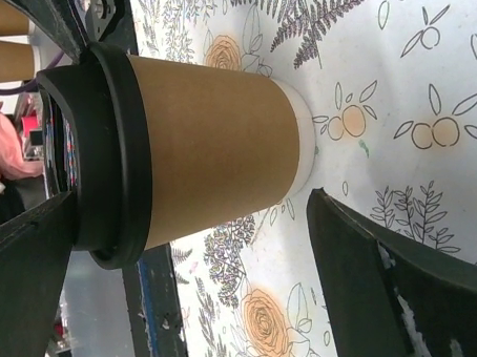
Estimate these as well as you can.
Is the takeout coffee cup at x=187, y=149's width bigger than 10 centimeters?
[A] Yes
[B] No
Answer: B
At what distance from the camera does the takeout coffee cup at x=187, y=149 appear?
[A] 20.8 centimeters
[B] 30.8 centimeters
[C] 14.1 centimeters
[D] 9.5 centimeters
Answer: C
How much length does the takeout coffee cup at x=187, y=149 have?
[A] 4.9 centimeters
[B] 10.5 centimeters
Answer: B
